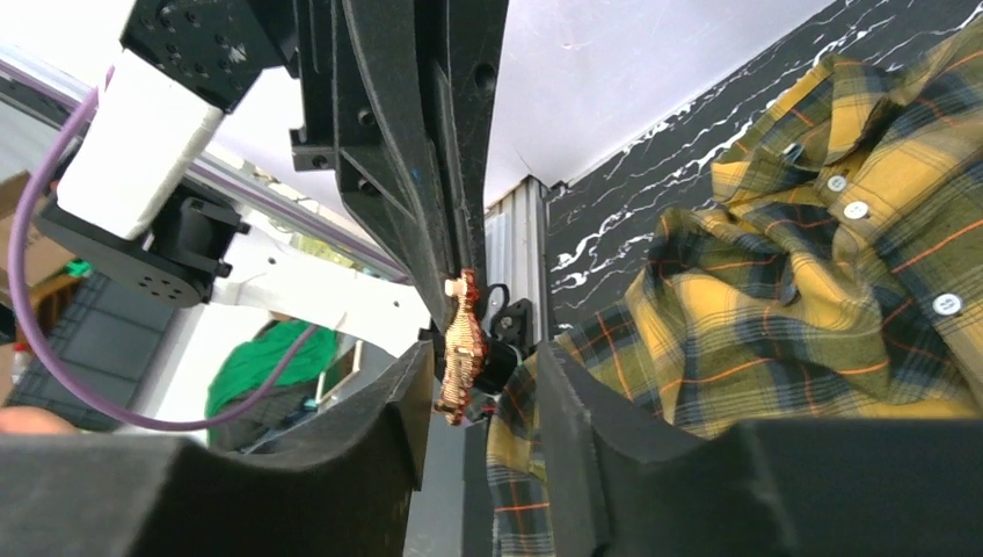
the plaid garment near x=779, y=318 left or right of hand: right
the plaid garment observed depth: 0.330 m
the white snap near x=947, y=304 left-right offset from the fingertips: 0.270 m to the right
